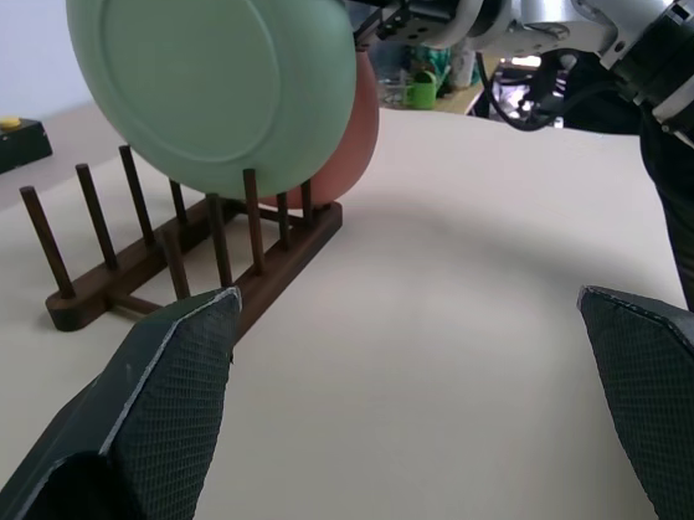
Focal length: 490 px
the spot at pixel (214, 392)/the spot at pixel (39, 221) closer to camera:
The spot at pixel (214, 392).
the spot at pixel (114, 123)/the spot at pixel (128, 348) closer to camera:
The spot at pixel (128, 348).
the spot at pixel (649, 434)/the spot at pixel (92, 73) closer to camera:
The spot at pixel (649, 434).
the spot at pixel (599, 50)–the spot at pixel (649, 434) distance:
311 mm.
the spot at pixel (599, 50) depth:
311 mm.
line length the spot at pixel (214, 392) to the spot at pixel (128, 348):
19 mm.
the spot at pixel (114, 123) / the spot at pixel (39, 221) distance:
83 mm.
